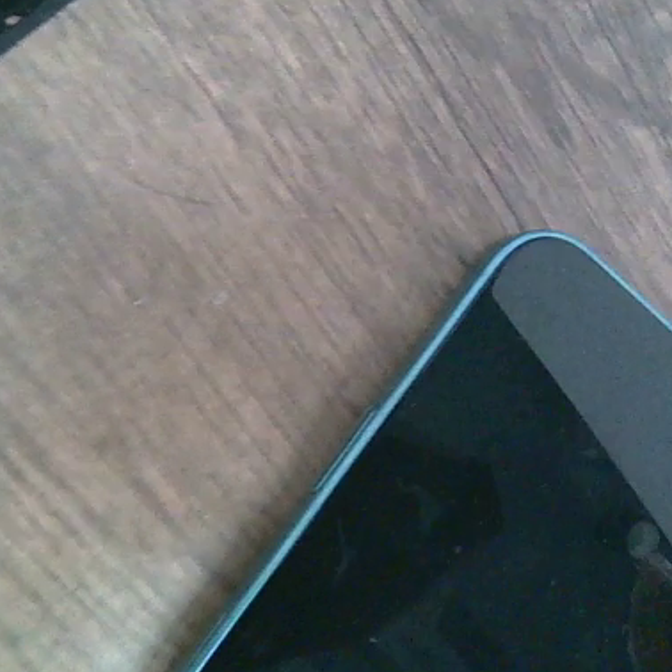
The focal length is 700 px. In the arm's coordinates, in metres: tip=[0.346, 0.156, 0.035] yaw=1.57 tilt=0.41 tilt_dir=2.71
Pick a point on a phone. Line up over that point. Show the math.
Phone: at (431, 623)
Going straight down, the gripper lands at: (287, 562)
Gap right in the picture: about 0.024 m
Gap up in the picture: about -0.012 m
Picture right, in the arm's axes = (cos(yaw), sin(yaw)) = (cos(1.57), sin(1.57)) = (0.001, 1.000)
Picture up, in the arm's axes = (-sin(yaw), cos(yaw)) = (-1.000, 0.001)
Move = gap right * picture right + gap up * picture up = 0.024 * (0.001, 1.000) + (-0.012) * (-1.000, 0.001) = (0.012, 0.024) m
Goal = tip + move = (0.346, 0.156) + (0.012, 0.024) = (0.358, 0.180) m
Length of the move = sqrt(0.012^2 + 0.024^2) = 0.027 m
Lined up before the move (within 0.02 m)? 0.027 >= 0.02, so no
